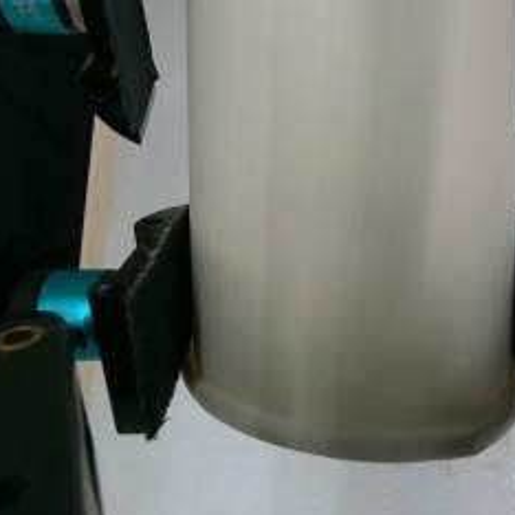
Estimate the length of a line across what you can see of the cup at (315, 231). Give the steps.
True span: about 5.0 cm
Edges: (192, 231), (513, 231)
Span in the image = 513 - 192 = 321 px
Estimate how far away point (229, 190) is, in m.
0.068
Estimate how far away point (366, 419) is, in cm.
6.6
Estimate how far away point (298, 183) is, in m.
0.064
